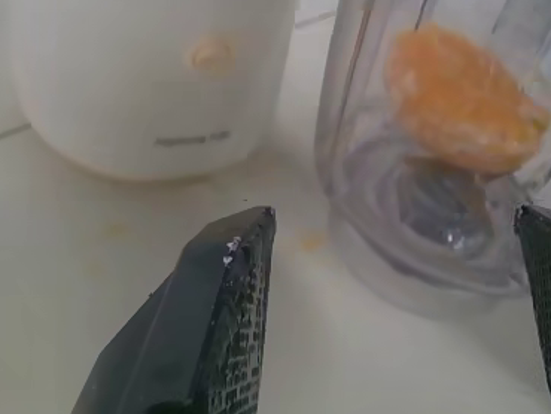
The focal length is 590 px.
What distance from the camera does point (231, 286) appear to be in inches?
2.86

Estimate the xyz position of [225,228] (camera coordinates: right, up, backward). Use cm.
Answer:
(-0.7, -0.3, -8.6)

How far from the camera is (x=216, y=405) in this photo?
0.066 metres

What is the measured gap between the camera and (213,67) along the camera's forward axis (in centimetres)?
26.0

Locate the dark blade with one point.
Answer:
(441, 200)

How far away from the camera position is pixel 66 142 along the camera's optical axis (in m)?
0.275

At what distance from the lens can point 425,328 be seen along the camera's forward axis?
0.879 ft

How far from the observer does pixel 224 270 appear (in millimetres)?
74

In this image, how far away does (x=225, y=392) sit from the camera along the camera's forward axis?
0.069 metres

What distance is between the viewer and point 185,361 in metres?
0.063
